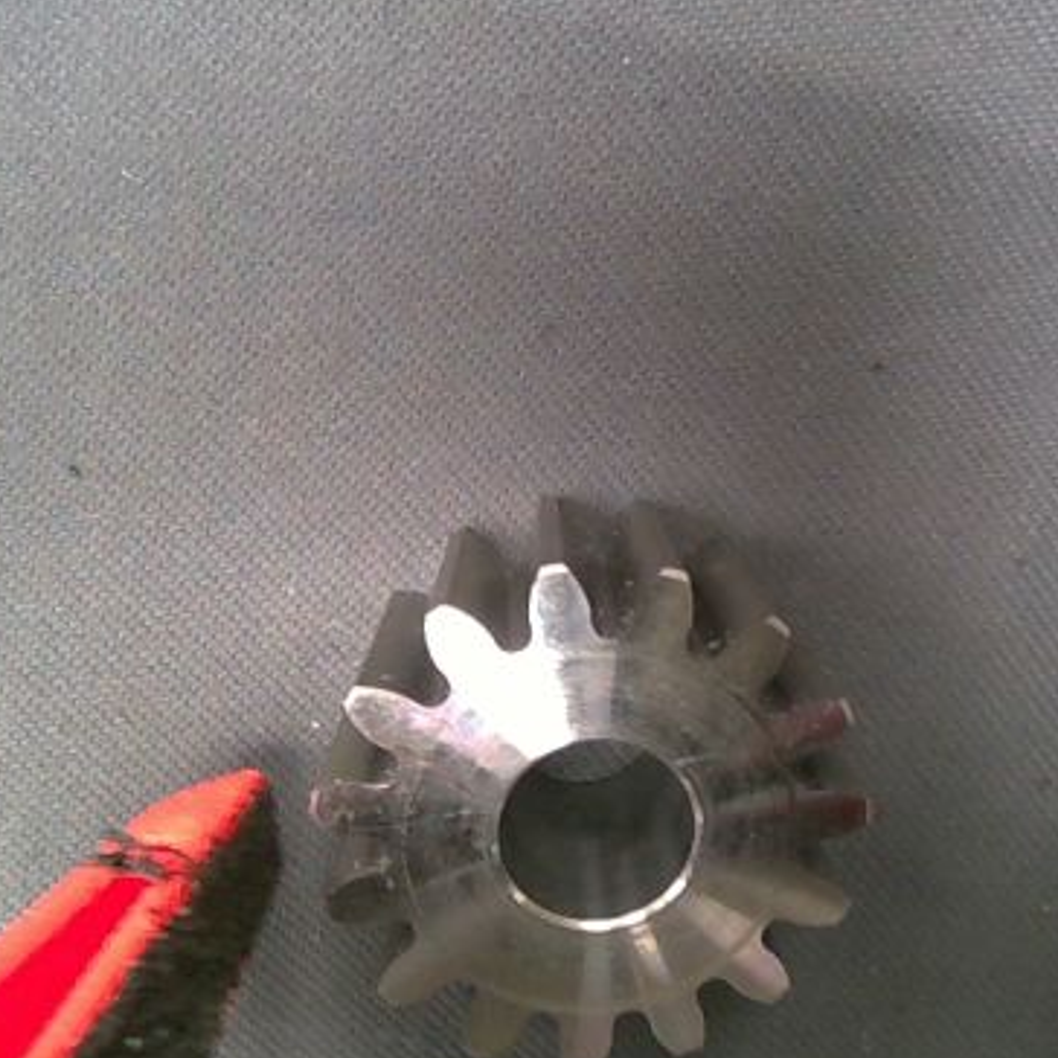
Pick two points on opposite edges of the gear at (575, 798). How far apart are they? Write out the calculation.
Physical size ~ 3.4 cm
Endpoints: (408, 923), (790, 638)
Size in the image = sqrt((790 - 408)**2 + (923 - 638)**2) = 477 px
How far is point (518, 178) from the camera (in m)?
0.092
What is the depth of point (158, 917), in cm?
7.6
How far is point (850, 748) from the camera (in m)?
0.107
